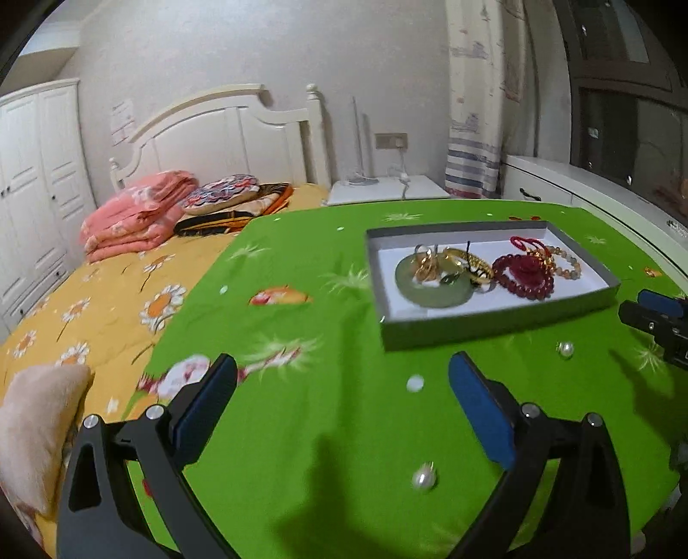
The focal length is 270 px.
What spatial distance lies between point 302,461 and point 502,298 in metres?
0.23

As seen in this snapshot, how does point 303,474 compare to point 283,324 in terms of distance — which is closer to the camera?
point 303,474

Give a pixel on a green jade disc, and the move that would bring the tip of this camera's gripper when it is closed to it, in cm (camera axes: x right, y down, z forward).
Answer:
(434, 285), offset (9.1, -3.2, 12.5)

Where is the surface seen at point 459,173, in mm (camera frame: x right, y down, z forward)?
(520, -490, 1033)

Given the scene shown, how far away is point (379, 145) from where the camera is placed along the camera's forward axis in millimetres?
1284

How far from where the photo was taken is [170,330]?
0.843 feet

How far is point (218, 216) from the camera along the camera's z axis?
0.97 meters

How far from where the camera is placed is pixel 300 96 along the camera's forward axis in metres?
1.13

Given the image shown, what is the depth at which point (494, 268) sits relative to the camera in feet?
0.87

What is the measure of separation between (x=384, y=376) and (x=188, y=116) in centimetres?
165.4

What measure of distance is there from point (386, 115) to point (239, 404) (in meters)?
1.44

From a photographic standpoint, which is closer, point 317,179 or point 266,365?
point 266,365

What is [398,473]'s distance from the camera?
127 millimetres

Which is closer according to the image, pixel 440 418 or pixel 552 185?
pixel 440 418

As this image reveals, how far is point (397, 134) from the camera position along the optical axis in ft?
4.08

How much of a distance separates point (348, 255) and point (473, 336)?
194 millimetres

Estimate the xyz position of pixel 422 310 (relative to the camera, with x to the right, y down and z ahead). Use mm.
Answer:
(74, 26, 240)

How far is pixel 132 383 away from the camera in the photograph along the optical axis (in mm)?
376
